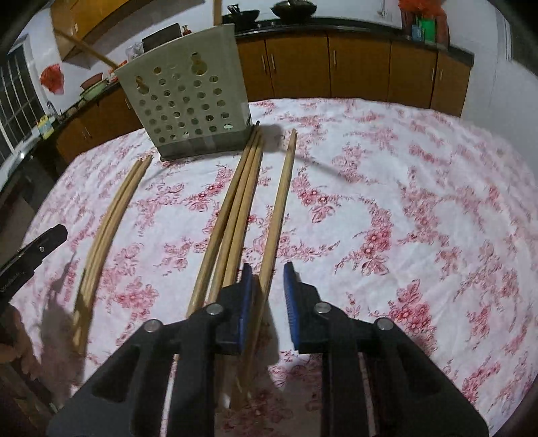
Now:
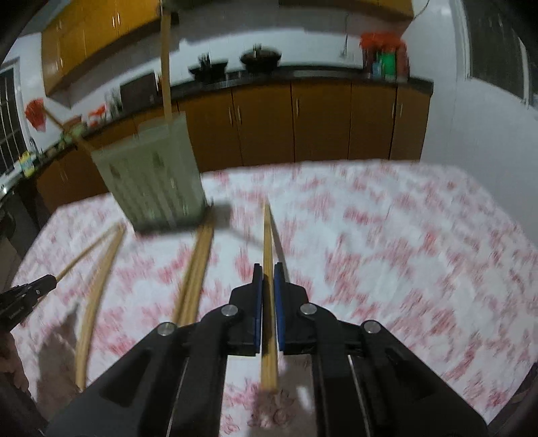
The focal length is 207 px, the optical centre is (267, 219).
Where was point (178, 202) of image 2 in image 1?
[219, 117]
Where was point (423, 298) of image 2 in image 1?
[495, 253]
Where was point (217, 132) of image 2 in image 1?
[249, 79]
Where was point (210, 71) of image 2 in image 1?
[241, 19]
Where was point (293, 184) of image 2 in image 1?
[349, 116]
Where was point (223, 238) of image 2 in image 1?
[275, 159]
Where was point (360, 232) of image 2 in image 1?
[429, 171]
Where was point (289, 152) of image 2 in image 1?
hidden
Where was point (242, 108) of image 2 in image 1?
[276, 56]
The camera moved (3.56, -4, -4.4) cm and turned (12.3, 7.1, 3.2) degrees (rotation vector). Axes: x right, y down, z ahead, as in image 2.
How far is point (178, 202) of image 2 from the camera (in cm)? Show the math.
Match in image 1: (219, 117)
Lens distortion: too large to triangulate
Depth by eye: about 25.4 cm
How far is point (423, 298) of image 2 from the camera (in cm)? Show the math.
Match in image 1: (495, 253)
Lens distortion: too large to triangulate
Depth by eye: about 16.0 cm
